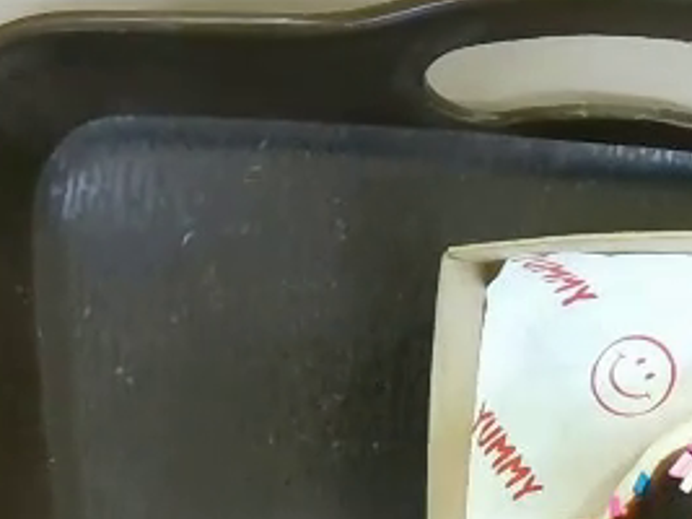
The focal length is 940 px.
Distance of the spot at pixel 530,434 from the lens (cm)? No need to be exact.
19 cm
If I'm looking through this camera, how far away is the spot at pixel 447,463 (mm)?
189 mm
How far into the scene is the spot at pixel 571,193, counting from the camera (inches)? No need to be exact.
8 in
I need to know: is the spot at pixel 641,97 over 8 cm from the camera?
Yep
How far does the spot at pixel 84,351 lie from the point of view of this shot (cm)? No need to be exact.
21 cm
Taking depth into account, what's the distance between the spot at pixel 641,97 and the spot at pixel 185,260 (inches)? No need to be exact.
4 in
